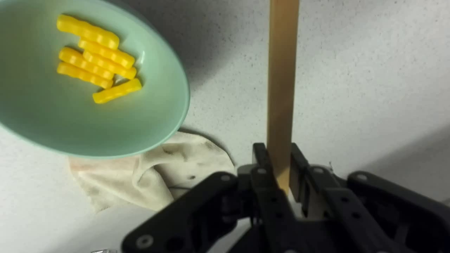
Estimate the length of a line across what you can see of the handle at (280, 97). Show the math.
Real size ≈ 1.5 cm
Edges: (267, 97), (294, 97)
Size in the image = 294 − 267 = 27 px
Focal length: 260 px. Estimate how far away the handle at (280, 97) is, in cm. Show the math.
Distance from the camera = focal length × real size ÷ size in the image = 260 × 1.5 ÷ 27 = 14.4 cm
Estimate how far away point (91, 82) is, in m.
0.282
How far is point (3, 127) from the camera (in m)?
0.226
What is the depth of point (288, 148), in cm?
14.9
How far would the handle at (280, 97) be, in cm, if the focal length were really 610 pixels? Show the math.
Distance from the camera = focal length × real size ÷ size in the image = 610 × 1.5 ÷ 27 = 33.9 cm
